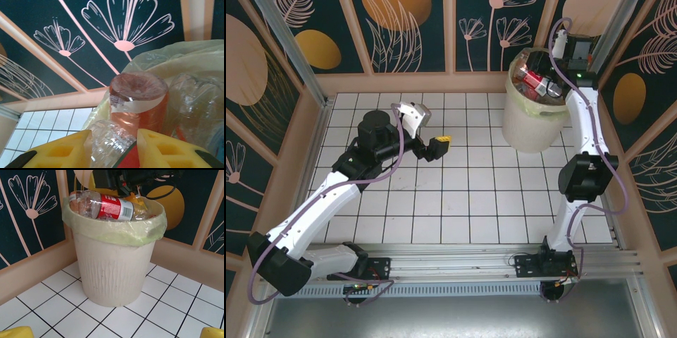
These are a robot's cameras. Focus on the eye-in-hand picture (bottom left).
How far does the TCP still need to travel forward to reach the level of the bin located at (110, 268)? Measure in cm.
About 33.8 centimeters, forward only.

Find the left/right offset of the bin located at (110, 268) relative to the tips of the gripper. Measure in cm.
1.2 centimeters to the left or so.

